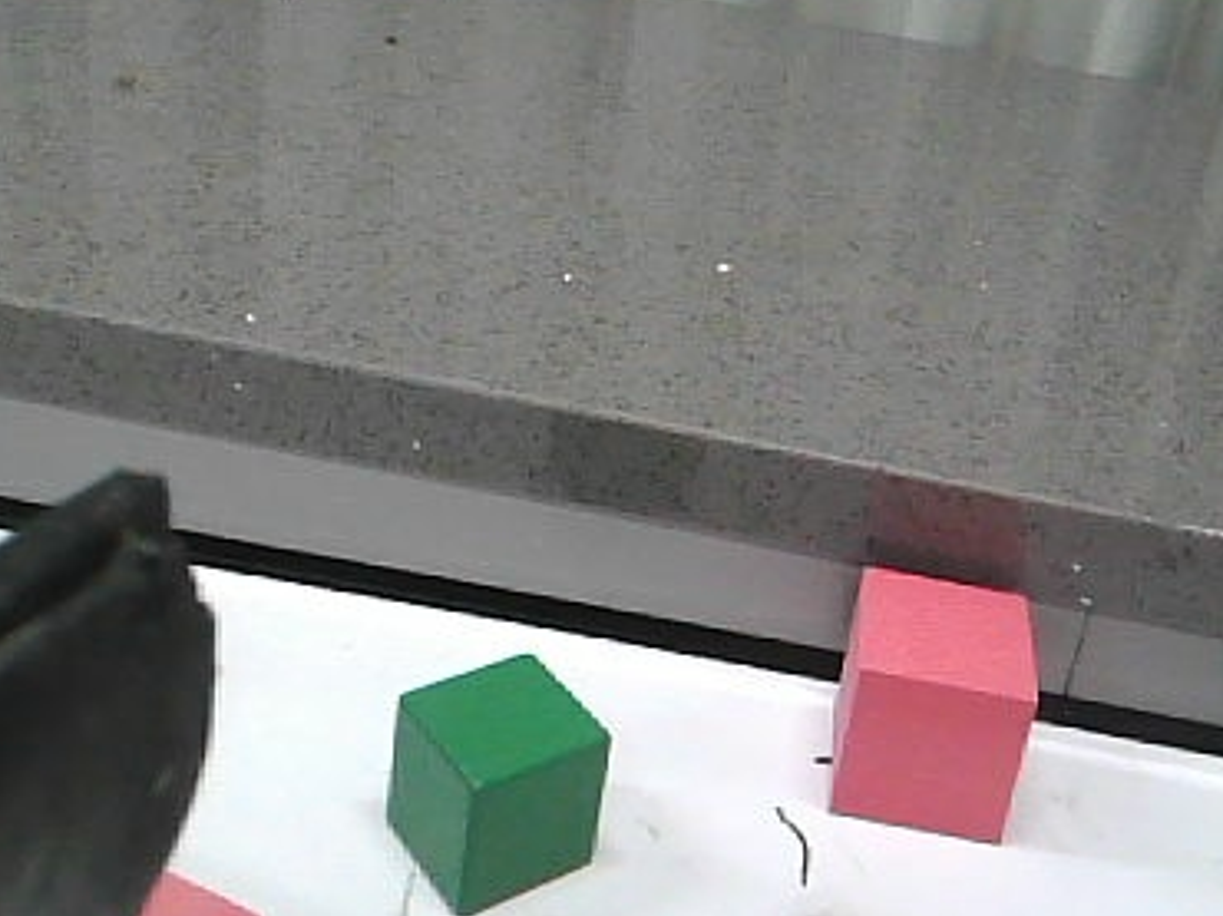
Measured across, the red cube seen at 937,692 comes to 6.2 cm.
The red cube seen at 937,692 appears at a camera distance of 52.7 cm.
